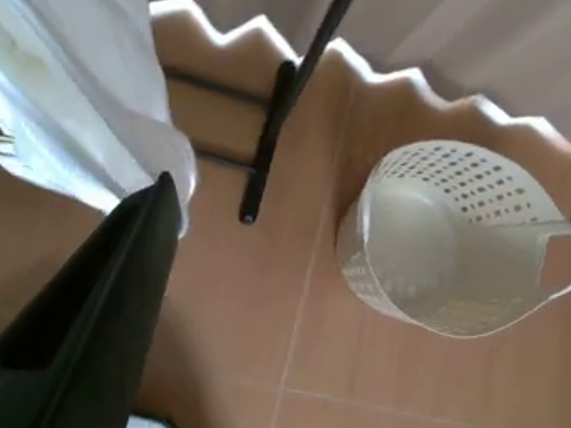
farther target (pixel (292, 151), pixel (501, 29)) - Pixel (292, 151).
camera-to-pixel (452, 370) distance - 1.3 meters.
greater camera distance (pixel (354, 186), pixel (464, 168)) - Pixel (354, 186).
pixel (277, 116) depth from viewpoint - 1.2 meters.
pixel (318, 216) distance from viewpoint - 1.3 meters.
